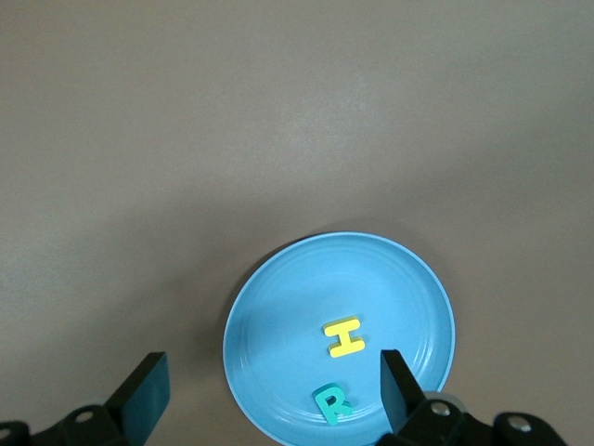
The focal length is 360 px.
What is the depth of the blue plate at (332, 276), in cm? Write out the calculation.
True size: about 19.6 cm
Edges: (224, 339), (454, 339)
Size in the image = 454 - 224 = 230 px
Distance from the camera = focal length * true size / size in the image = 360 * 19.6 / 230 = 30.7 cm
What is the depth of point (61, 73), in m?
0.28
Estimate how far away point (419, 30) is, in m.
0.30
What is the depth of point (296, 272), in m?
0.31
